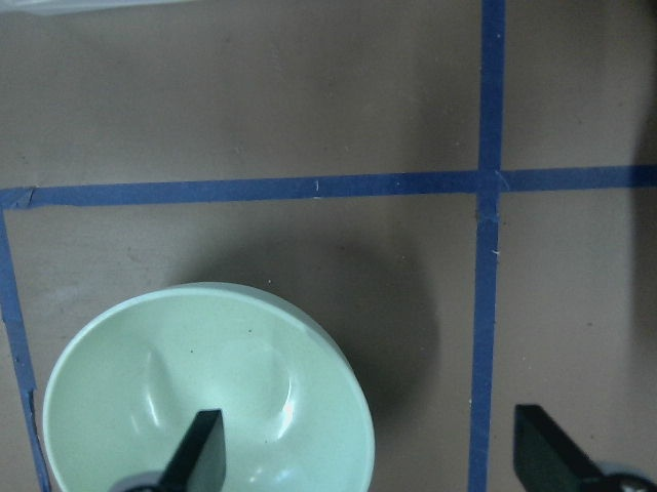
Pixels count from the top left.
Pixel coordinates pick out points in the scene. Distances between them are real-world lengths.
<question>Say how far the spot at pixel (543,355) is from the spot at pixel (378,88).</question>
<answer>About 0.151 m, straight-line.</answer>
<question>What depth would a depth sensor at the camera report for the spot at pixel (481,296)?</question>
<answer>Depth: 0.229 m.</answer>
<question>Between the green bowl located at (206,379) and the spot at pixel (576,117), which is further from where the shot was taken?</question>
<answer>The green bowl located at (206,379) sits farther back.</answer>
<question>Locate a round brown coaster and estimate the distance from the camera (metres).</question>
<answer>I don't see a round brown coaster.</answer>
